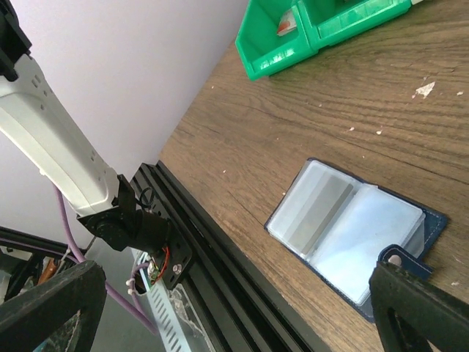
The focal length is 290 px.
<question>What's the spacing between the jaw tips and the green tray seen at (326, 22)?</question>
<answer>38.3 cm</answer>
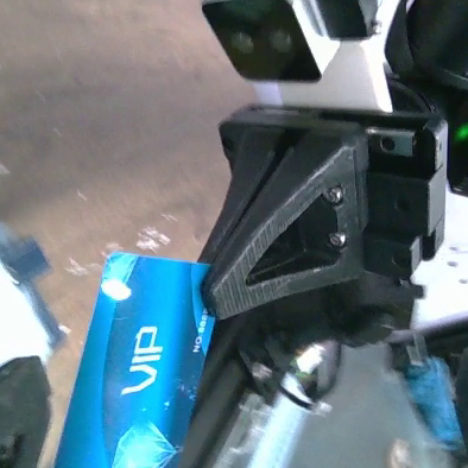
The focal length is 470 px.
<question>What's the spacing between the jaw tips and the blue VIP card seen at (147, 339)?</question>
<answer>5.6 cm</answer>
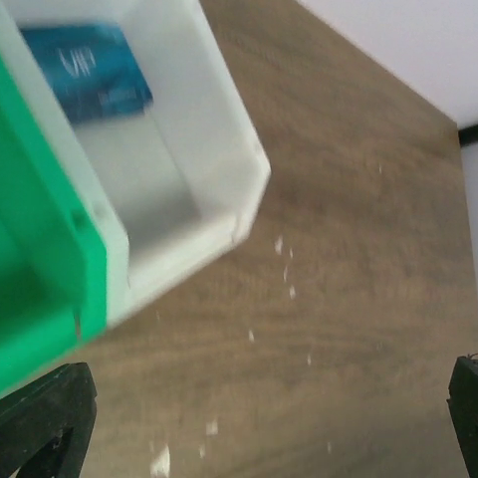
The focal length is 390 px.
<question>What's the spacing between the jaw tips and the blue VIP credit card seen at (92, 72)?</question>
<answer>23.1 cm</answer>
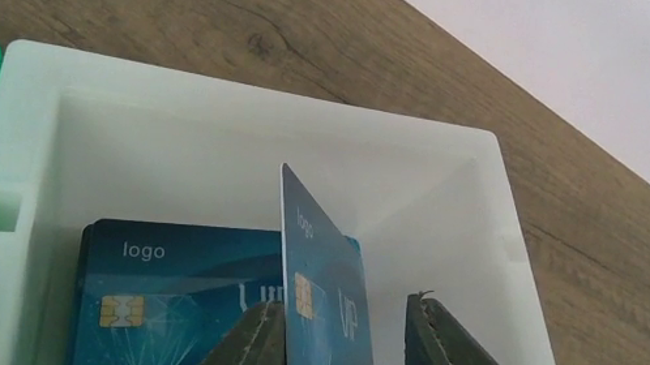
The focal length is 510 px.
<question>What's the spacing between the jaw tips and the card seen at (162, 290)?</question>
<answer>7.3 cm</answer>
